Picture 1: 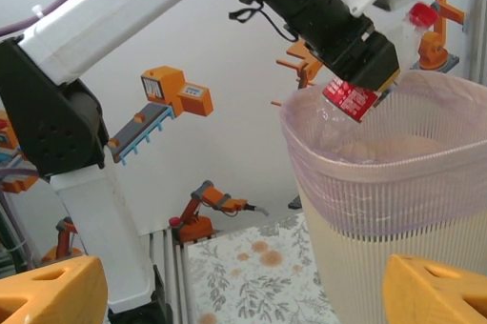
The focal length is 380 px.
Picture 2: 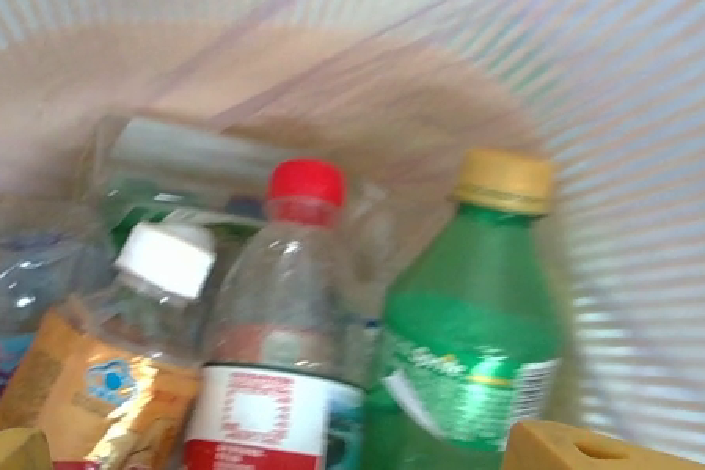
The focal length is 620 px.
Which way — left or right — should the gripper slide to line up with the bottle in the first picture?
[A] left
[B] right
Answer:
B
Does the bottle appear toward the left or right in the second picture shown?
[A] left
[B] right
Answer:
B
